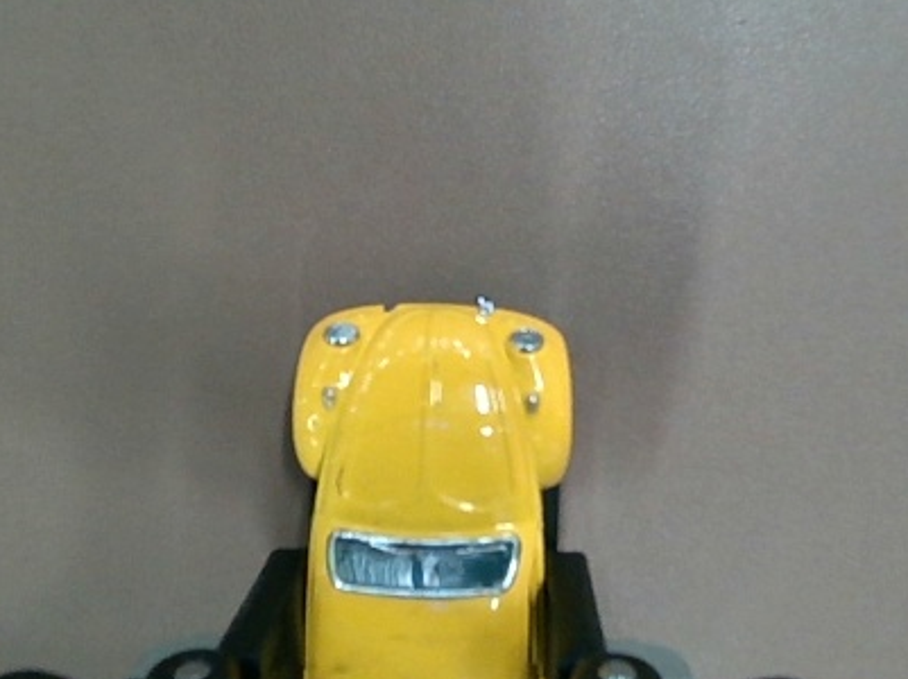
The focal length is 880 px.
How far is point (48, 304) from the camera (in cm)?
16.3
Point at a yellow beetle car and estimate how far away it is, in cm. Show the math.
Location: (431, 551)
Endpoints: (311, 560), (544, 560)
Apparent size = 544 - 311 = 233 px
Real size: about 3.6 cm
Distance from the camera = focal length * real size / apparent size = 880 * 3.6 / 233 = 13.6 cm
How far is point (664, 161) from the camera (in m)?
0.164
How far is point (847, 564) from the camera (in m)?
0.170
